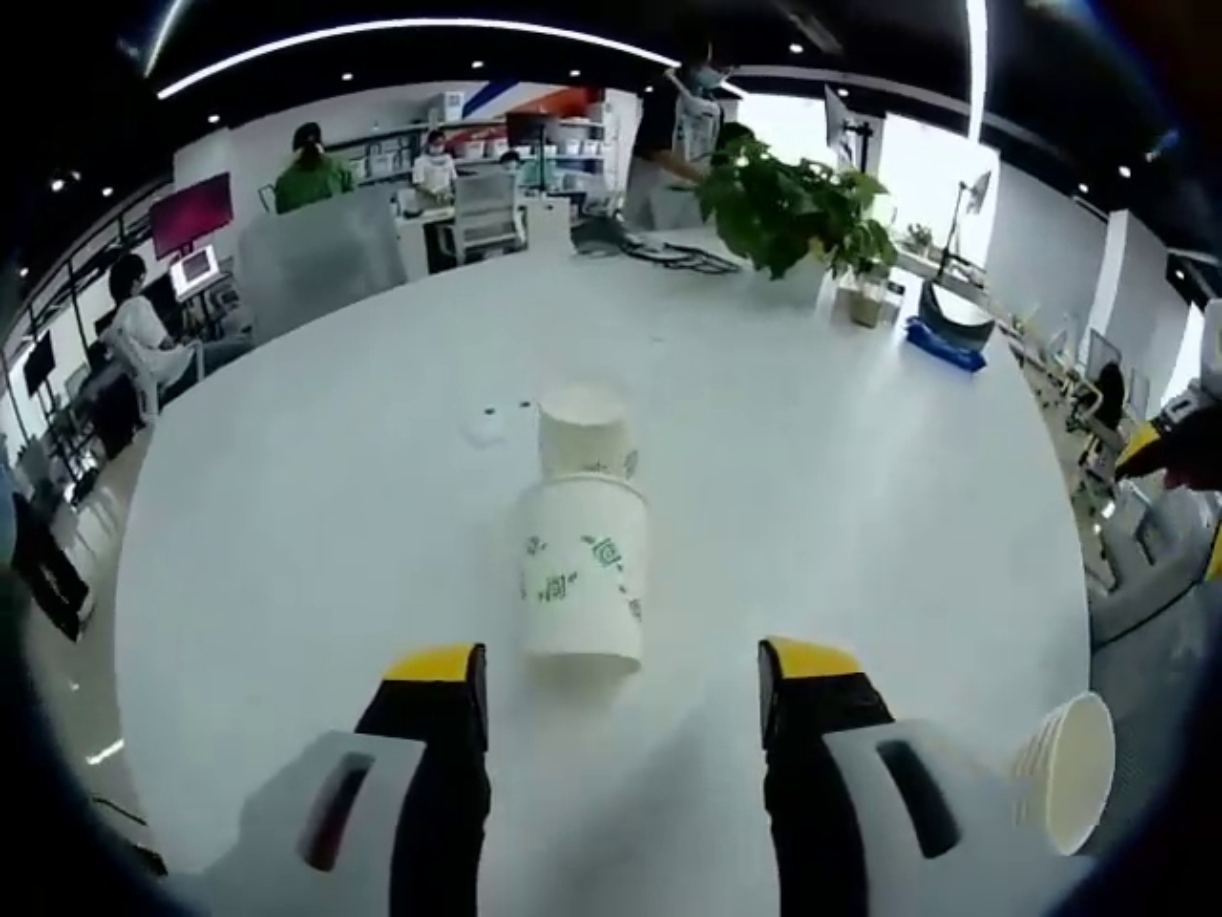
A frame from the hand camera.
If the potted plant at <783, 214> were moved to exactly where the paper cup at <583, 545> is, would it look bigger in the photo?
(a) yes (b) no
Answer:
(a) yes
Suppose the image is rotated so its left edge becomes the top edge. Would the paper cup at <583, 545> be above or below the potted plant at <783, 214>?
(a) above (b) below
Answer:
(a) above
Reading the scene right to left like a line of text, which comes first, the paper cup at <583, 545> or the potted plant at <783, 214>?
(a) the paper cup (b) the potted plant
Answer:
(b) the potted plant
